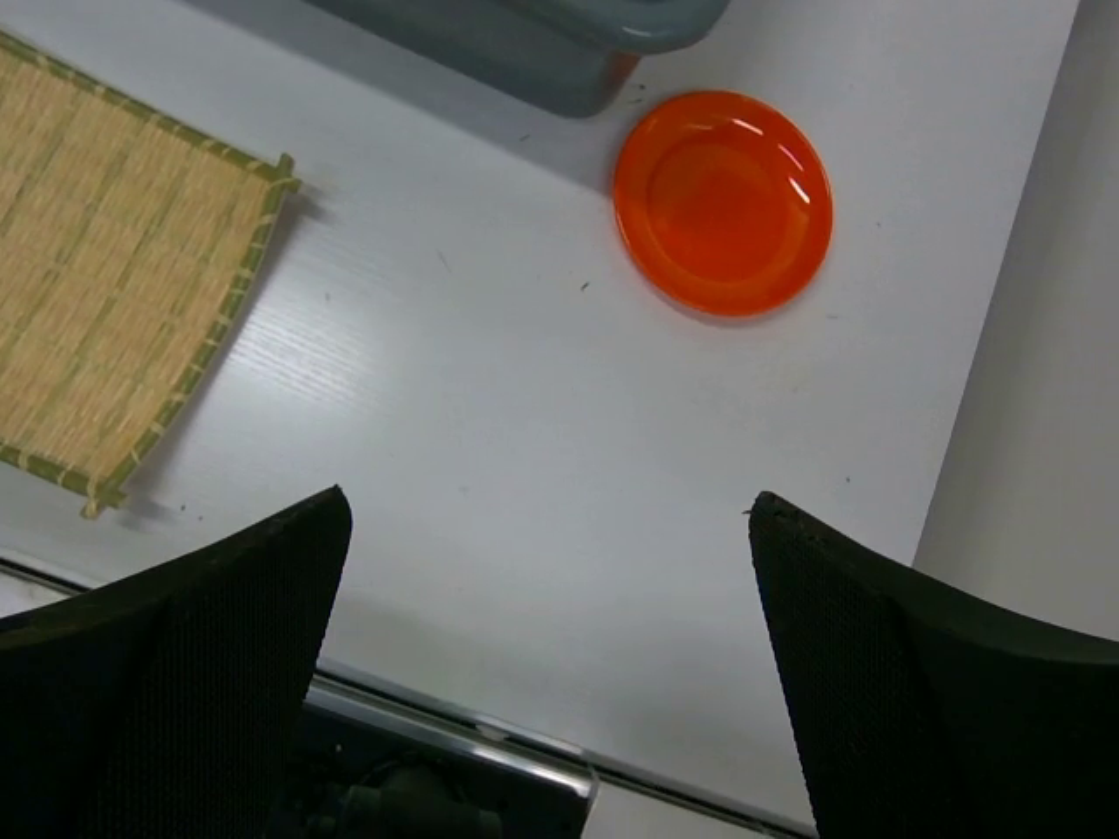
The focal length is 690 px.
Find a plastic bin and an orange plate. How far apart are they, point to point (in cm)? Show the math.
Plastic bin: pixel (556, 53), depth ≈ 36.8 cm
Orange plate: pixel (721, 184), depth ≈ 45.7 cm
Offset in the image plane ≈ 11.5 cm
Depth offset = 45.7 − 36.8 = 8.9 cm
Distance = √(offset in the image plane² + depth offset²) = √(11.5² + 8.9²) = 14.5 cm
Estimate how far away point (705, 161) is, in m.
0.456
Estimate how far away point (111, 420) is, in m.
0.375
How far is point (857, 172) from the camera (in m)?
0.482
